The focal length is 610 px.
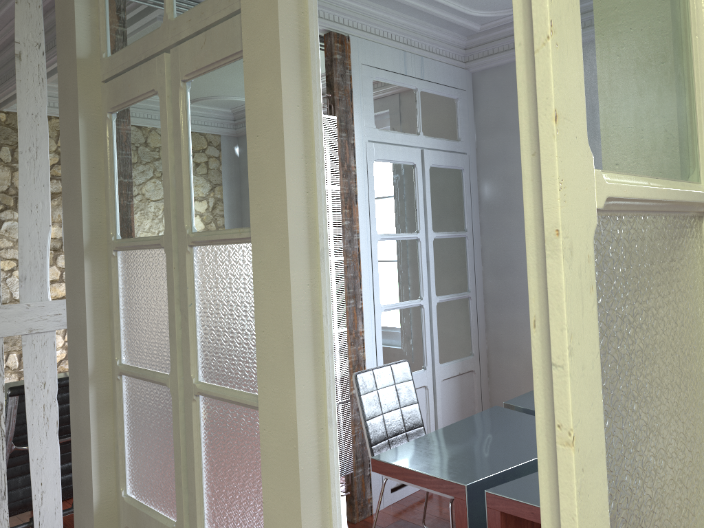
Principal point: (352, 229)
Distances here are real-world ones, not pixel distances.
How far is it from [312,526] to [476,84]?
3.72 m

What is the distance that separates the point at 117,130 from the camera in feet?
6.92

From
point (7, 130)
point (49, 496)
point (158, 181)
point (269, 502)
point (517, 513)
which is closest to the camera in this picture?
point (269, 502)

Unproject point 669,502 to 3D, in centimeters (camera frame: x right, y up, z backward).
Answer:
(33, -29, -64)

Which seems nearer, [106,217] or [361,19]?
[106,217]

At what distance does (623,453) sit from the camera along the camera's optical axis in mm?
558

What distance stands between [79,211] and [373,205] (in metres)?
1.88

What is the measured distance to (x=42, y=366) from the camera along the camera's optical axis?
238cm

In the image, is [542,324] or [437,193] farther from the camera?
[437,193]

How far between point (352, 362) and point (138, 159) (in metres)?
1.88

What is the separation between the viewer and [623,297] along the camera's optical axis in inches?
22.6

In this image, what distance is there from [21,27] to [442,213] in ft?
8.85

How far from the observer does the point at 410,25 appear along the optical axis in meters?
3.94

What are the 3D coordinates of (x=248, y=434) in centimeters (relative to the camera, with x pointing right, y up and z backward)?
(-27, -54, -160)

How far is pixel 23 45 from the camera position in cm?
239

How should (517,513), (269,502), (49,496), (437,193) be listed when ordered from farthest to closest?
(437,193) > (49,496) > (517,513) > (269,502)

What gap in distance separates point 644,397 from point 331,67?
10.1ft

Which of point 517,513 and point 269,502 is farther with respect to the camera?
point 517,513

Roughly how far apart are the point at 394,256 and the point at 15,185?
10.8ft

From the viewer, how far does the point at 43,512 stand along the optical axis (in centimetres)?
235

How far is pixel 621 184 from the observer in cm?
55

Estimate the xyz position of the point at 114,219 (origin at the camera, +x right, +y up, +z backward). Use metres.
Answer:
(-0.83, 0.04, -2.13)

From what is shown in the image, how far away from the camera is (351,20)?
3617 mm
